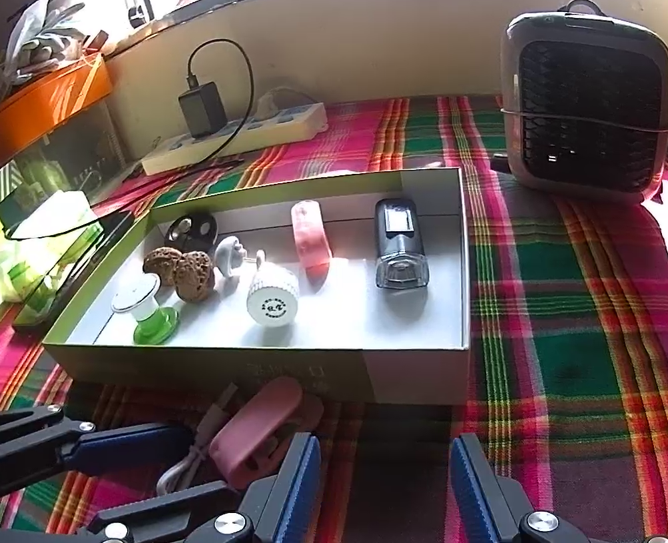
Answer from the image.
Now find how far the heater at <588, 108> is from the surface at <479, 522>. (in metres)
0.246 m

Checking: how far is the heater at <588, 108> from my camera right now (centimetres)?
20.8 cm

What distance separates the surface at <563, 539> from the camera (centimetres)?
5.9 cm

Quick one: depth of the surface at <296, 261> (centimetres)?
25.8 cm

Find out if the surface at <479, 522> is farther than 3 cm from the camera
yes

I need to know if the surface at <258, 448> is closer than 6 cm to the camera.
no

